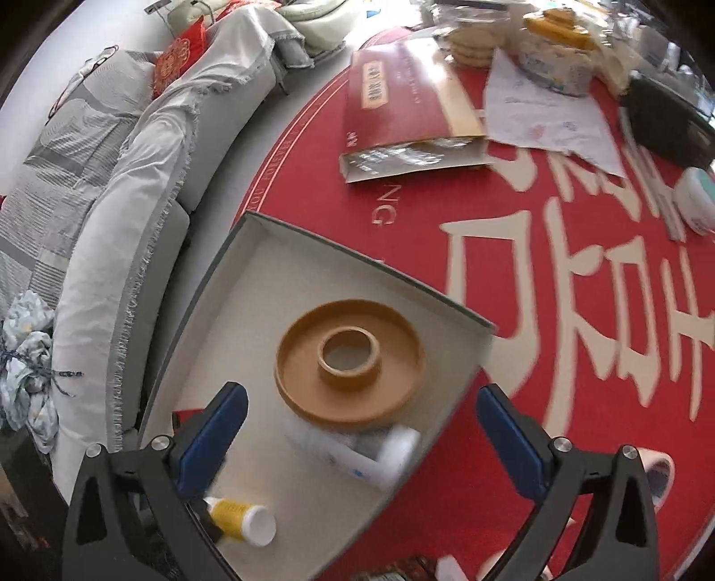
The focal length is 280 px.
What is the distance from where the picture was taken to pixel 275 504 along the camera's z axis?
16.4 cm

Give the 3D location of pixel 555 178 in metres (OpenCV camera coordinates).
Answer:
(0.164, -0.107, 0.171)

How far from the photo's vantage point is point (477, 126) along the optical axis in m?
0.180

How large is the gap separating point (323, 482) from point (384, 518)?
5.0 cm

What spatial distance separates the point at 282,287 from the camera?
0.213m

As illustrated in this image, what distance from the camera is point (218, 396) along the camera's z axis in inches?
3.64

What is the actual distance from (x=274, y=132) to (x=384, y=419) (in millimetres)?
1316

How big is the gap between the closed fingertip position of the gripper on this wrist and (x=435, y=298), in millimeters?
59

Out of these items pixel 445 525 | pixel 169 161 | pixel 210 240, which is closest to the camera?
pixel 445 525

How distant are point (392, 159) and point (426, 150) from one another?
28 mm

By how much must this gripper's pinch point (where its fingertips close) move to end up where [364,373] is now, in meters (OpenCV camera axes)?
(0.001, -0.001, 0.010)

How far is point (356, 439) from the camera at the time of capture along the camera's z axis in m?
0.129

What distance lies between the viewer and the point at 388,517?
0.472 feet

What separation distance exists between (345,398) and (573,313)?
157 millimetres

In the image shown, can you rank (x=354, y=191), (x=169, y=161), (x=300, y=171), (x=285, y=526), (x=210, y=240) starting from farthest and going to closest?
(x=210, y=240), (x=169, y=161), (x=300, y=171), (x=354, y=191), (x=285, y=526)

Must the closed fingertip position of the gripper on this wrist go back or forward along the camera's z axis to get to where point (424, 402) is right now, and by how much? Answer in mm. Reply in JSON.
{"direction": "forward", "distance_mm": 27}

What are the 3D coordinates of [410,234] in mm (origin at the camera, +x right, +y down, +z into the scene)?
(36, -52, 197)

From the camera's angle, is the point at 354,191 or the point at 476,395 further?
the point at 354,191

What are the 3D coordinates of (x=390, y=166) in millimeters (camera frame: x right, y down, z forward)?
(23, -106, 192)

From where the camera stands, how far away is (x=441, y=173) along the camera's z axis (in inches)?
8.01

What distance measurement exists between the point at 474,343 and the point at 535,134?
0.683 feet

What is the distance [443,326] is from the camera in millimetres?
164

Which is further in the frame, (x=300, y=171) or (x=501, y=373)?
(x=300, y=171)

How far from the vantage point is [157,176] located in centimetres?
58.4

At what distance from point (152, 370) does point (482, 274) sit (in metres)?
1.192

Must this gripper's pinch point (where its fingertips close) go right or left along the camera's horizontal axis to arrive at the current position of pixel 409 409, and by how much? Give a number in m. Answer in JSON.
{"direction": "right", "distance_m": 0.029}

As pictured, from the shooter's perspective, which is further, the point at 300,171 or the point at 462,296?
the point at 300,171
